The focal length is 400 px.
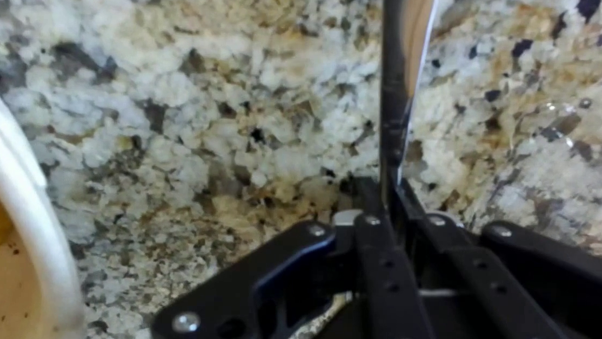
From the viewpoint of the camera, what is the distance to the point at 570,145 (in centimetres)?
17.2

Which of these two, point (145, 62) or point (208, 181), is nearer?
point (145, 62)

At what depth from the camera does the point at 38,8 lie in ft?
0.439

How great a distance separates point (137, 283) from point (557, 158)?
0.201 metres

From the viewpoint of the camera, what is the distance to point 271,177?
6.62 inches

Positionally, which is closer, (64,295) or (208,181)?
(64,295)

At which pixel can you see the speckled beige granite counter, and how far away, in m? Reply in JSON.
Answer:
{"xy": [206, 112], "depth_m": 0.154}

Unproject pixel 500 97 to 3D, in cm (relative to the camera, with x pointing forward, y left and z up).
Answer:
(16.0, -8.2, 2.9)

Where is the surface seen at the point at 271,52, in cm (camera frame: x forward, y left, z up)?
(14.5, 1.1, 4.3)

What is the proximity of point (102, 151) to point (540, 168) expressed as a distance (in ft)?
0.615

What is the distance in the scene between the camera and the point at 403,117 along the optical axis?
13.6 cm

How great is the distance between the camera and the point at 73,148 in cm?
15.7

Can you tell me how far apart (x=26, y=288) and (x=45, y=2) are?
0.360ft

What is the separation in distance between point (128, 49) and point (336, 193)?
98 millimetres

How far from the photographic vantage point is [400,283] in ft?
0.291

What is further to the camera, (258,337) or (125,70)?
(125,70)

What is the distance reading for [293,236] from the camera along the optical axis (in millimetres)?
117

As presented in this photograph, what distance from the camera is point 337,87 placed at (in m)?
0.152
